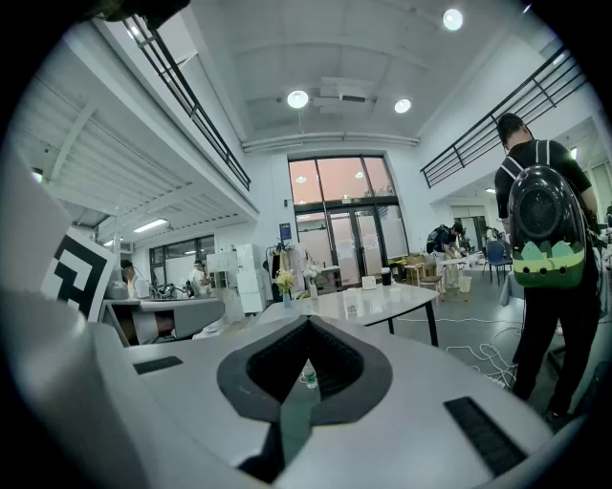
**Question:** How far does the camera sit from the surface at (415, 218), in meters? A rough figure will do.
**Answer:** 4.1 m

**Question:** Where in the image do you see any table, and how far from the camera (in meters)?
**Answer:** (382, 300), 0.9 m

